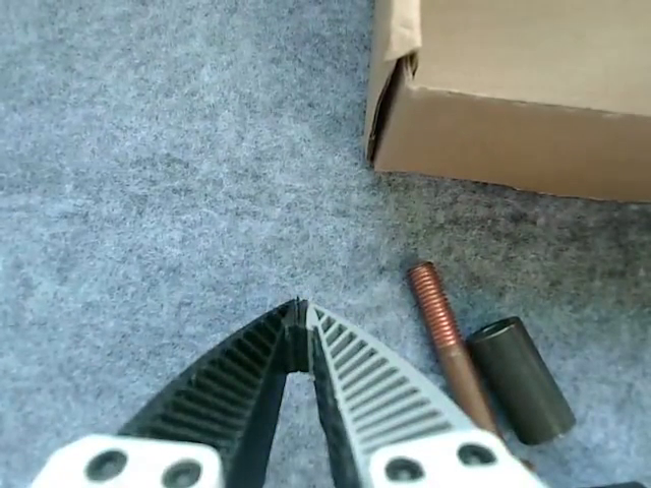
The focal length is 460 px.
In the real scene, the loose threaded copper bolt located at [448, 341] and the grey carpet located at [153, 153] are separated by 108 mm, point to point.
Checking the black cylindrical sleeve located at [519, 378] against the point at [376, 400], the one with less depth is the point at [376, 400].
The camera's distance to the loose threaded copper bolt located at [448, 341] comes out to 135 mm.
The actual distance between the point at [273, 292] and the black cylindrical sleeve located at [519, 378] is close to 74 mm.
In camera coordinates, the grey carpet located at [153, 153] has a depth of 148 mm.
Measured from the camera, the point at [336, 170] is 148 mm away.
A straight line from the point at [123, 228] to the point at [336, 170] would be 69 mm long.
